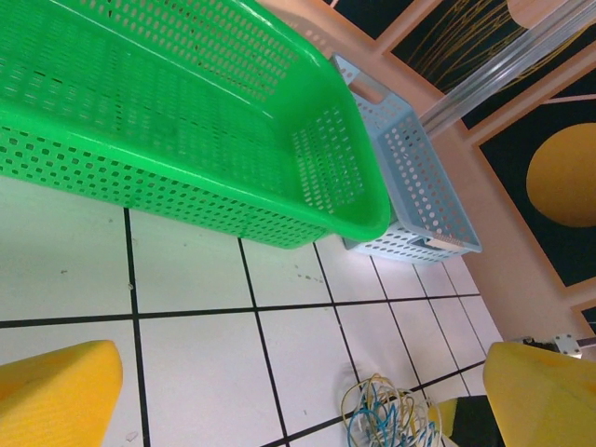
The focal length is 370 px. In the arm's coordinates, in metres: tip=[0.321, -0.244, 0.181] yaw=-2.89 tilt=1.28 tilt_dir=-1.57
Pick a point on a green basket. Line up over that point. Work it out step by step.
Green basket: at (191, 111)
Where the gripper would land: below the image
Offset right in the image ≈ -0.014 m
Offset up in the image ≈ 0.299 m
Image right, in the arm's axes = (cos(yaw), sin(yaw)) = (cos(-2.89), sin(-2.89)) = (-0.969, -0.249)
Image up, in the arm's axes = (-sin(yaw), cos(yaw)) = (0.249, -0.969)
Move = offset right × image right + offset up × image up = -0.014 × (-0.969, -0.249) + 0.299 × (0.249, -0.969) = (0.088, -0.286) m
New position = tip + move = (0.321, -0.244) + (0.088, -0.286) = (0.409, -0.530) m
Length of the move = √(0.088² + (-0.286)²) = 0.299 m
Lined up to begin with (within 0.02 m)? 0.299 ≥ 0.02, so no
